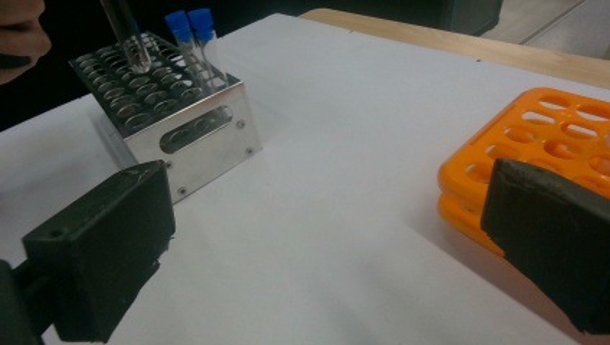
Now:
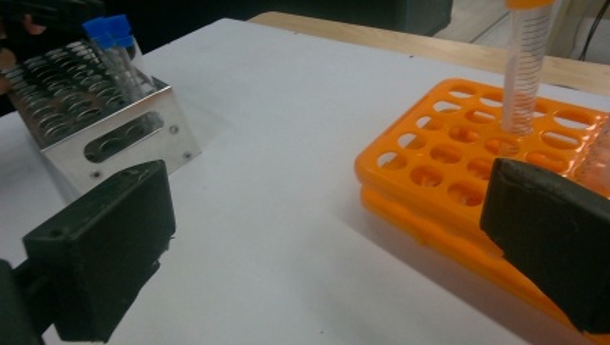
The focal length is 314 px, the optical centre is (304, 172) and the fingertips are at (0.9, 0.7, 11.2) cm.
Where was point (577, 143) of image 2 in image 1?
out of view
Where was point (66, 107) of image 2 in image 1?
[142, 97]
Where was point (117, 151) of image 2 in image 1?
[187, 144]
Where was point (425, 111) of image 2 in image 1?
[513, 121]
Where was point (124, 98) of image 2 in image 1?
[196, 91]
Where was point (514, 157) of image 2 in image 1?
out of view
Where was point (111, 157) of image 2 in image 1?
[182, 149]
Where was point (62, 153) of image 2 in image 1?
[141, 142]
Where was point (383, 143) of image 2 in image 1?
[470, 152]
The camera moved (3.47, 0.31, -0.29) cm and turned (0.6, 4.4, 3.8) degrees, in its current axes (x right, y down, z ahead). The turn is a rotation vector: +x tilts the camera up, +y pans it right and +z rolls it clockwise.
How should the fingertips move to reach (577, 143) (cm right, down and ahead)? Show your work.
Same point in image 1: out of view, so can't triangulate
Depth ≈ 17.5 cm
Right of the camera ≈ 15.4 cm
Down from the camera ≈ -1.6 cm
From the fingertips = (right, down, depth) - fingertips = (15.4, -1.6, 17.5) - (0.9, 0.7, 11.2) = (14.5, -2.3, 6.3) cm
Between the fingers? no
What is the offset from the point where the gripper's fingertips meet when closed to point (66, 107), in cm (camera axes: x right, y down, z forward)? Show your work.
Same point in image 1: (142, 97)
Lens distortion: small
Without the rotation = (142, 97) rotated by (-0.6, -4.4, -3.8) degrees = (106, 109)
Disparity in x = 106 - 66 = 40 px
Pixels from centre = 106 - 304 = -198 px
Depth = (focal length * move right - pixels from centre * move ahead) / disparity = (314 * 3.47 - (-198) * (-0.29)) / 40 = (1089.58 - 57.42) / 40 = 1032.16 / 40 = 25.8 cm
Right of the camera ≈ -19.8 cm
Down from the camera ≈ -5.4 cm
From the fingertips = (right, down, depth) - fingertips = (-19.8, -5.4, 25.8) - (0.9, 0.7, 11.2) = (-20.7, -6.1, 14.6) cm
Between the fingers? no
